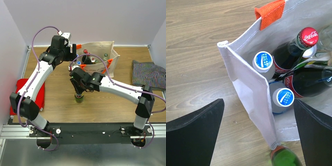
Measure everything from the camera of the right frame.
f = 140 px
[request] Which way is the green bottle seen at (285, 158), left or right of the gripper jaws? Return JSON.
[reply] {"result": "right"}
